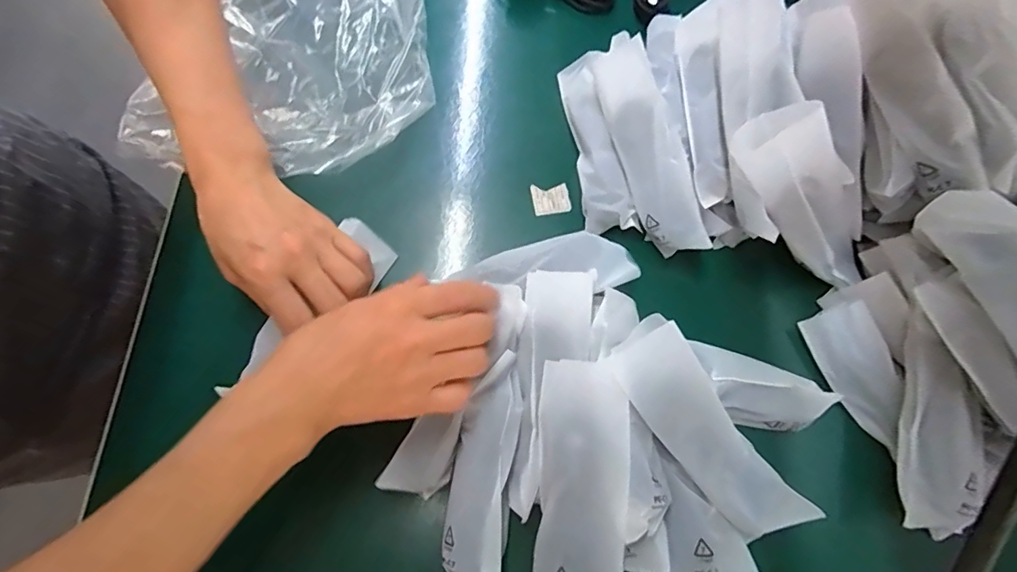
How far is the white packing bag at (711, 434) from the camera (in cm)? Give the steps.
Edges: (634, 339), (781, 527)
Real size ≈ 14.7 cm
Size in pixels = √((781 - 634)² + (527 - 339)²) = 239 px
Focal length ≈ 500 px
Distance from the camera = focal length × real size / size in pixels = 500 × 14.7 / 239 = 30.8 cm
